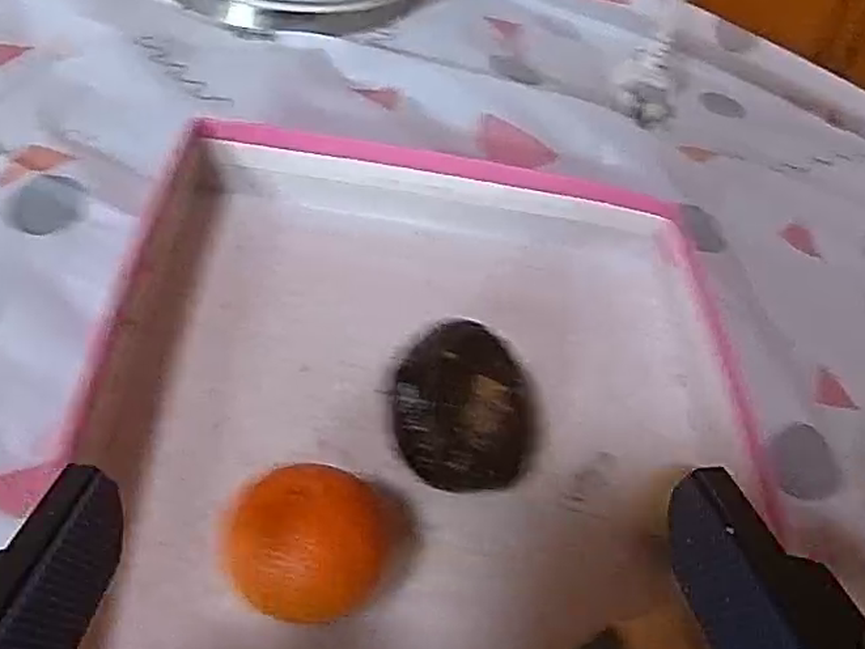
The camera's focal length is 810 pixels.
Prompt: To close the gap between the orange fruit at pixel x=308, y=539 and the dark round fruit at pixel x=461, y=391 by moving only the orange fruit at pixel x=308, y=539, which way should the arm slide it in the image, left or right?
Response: Right.

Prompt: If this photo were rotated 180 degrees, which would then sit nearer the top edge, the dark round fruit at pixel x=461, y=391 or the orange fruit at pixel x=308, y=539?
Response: The orange fruit.

